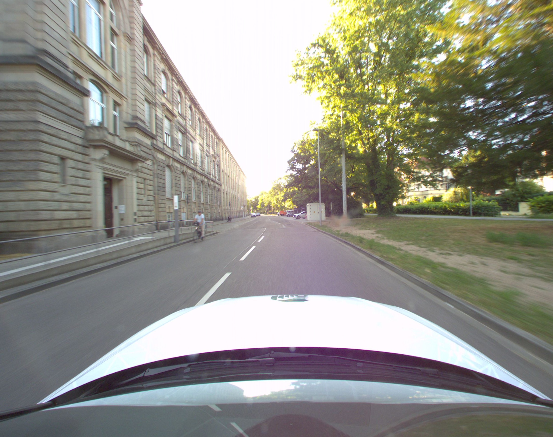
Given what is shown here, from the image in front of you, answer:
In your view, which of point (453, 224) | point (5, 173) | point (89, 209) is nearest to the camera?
point (5, 173)

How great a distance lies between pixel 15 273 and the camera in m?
5.88

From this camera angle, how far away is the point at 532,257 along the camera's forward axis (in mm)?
5378

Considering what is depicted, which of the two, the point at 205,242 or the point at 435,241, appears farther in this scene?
the point at 205,242

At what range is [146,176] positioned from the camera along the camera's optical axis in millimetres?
15289

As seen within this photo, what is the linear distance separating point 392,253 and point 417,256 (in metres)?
0.86

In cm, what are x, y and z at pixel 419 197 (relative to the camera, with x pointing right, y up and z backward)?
(3479, 496, -5350)

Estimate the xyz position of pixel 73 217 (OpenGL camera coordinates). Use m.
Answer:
(-8.20, 0.05, -9.65)

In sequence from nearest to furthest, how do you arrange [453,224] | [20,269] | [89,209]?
[20,269] < [89,209] < [453,224]

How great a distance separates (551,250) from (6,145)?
17.1 metres

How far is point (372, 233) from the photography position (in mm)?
12495

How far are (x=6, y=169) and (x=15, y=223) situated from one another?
1858mm

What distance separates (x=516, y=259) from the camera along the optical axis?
17.5 ft

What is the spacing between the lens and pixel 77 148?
32.3 feet

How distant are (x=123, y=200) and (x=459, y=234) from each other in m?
16.8

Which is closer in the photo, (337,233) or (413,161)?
(337,233)

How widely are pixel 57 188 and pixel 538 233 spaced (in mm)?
17818

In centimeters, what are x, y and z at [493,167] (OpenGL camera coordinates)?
(901, 209, -894)

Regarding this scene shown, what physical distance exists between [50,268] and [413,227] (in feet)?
50.7

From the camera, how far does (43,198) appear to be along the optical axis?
8.38m

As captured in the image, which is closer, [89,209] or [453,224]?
[89,209]

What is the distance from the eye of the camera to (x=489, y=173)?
8779mm

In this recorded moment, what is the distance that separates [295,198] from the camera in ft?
216
